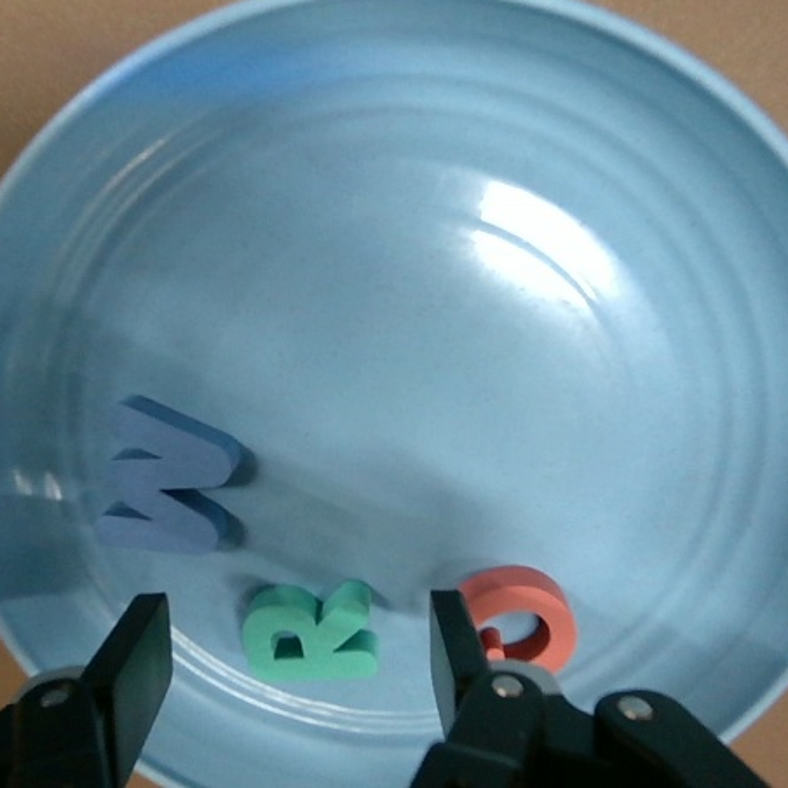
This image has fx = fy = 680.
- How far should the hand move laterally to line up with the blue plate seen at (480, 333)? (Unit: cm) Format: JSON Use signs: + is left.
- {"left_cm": -4.1}
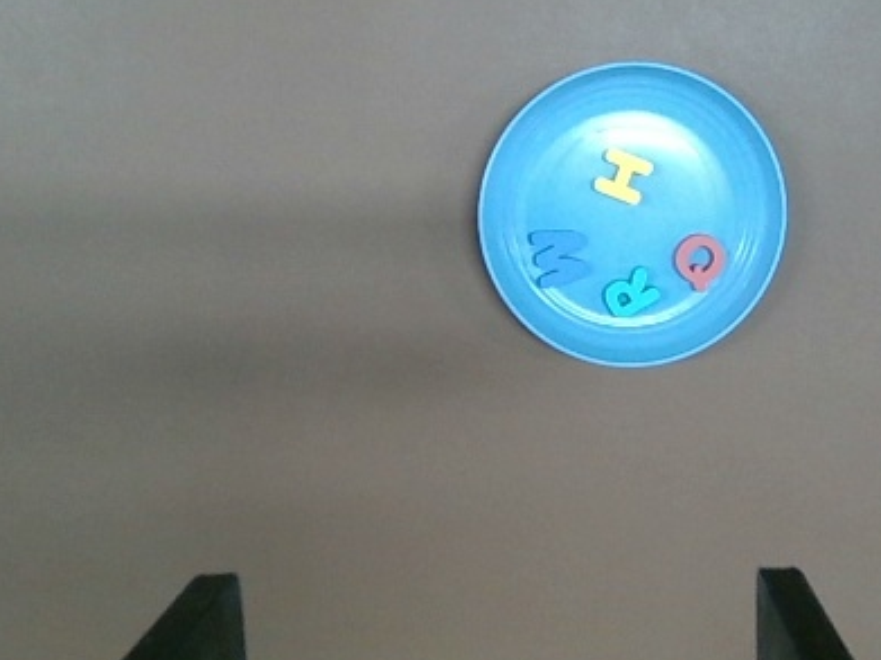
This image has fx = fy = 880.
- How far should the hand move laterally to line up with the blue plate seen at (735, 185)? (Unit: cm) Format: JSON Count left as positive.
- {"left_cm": -13.0}
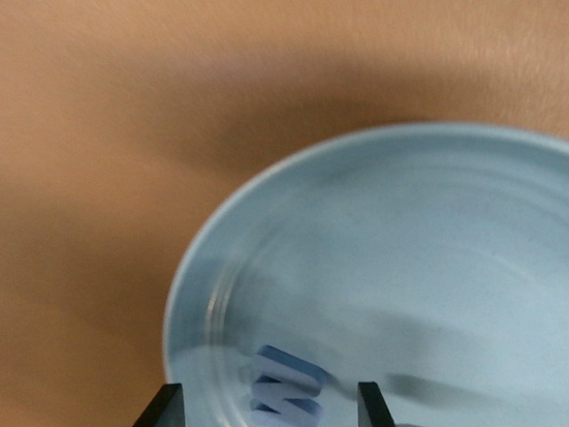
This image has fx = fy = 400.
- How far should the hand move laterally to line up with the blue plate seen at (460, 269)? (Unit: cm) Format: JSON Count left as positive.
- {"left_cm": -6.7}
